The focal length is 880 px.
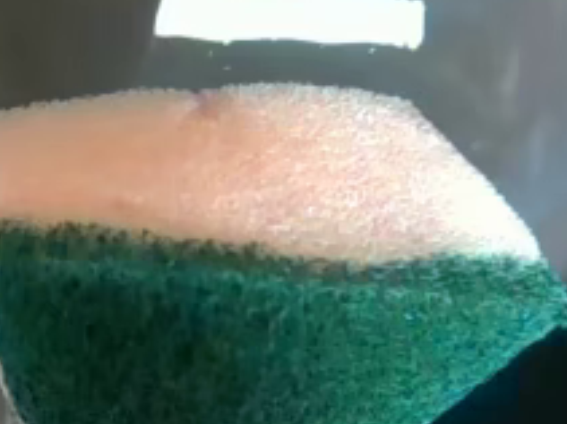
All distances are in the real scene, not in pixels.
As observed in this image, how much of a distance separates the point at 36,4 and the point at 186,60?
2.7 centimetres

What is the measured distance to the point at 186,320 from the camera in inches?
2.61

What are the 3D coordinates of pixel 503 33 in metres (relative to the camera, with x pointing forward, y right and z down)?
(0.169, 0.040, -0.033)

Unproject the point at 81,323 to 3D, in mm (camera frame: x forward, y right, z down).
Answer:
(67, -16, 9)

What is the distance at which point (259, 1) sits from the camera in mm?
152

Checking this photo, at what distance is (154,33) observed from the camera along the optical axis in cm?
14.8

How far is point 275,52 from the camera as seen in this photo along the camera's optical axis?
15.6 cm

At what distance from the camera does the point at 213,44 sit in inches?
6.00

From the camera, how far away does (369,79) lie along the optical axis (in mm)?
164

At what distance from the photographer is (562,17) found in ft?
0.564

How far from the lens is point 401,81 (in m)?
0.166

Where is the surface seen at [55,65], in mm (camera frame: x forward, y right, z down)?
(145, -39, -25)

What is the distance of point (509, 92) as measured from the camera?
0.174 m
